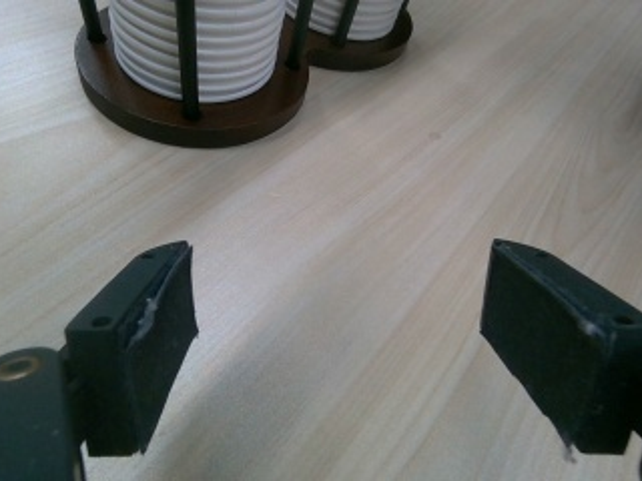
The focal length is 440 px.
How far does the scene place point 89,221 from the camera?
151 mm

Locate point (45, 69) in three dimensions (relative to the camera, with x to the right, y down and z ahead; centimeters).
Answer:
(-12.5, -7.8, 18.9)

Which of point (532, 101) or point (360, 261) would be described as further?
point (532, 101)

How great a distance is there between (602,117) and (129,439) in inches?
12.83

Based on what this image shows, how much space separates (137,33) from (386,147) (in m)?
0.12

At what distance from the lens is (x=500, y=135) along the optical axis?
0.809ft

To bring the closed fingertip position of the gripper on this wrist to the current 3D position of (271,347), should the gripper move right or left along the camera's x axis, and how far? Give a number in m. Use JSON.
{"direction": "left", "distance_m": 0.020}

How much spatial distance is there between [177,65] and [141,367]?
5.50 inches

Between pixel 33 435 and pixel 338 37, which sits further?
pixel 338 37

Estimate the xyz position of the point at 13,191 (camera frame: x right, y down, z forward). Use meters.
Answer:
(-0.111, -0.018, 0.150)

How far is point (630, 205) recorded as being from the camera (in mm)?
240

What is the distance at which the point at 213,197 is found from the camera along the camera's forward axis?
0.563ft

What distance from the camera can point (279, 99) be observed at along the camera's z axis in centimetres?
20.0

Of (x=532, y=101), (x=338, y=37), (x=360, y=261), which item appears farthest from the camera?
(x=532, y=101)

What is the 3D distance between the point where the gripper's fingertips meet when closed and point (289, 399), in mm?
49

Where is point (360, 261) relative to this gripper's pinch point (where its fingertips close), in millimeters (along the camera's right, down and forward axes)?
(12, 1, 58)

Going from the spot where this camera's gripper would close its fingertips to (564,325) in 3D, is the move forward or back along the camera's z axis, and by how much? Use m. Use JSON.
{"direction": "back", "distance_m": 0.039}

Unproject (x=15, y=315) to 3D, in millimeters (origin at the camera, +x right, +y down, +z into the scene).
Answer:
(-93, 23, 127)

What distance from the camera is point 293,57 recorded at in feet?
0.69

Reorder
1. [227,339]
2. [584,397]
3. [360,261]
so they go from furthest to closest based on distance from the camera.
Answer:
[360,261] > [227,339] > [584,397]

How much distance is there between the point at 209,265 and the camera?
0.505 feet

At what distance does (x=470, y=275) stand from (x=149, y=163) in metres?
0.14

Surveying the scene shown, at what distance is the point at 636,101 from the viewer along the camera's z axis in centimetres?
31.5

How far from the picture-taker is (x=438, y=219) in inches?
7.73

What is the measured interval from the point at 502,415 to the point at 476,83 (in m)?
0.20

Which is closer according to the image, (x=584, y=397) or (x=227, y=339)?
(x=584, y=397)

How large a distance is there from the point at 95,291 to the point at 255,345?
55 mm
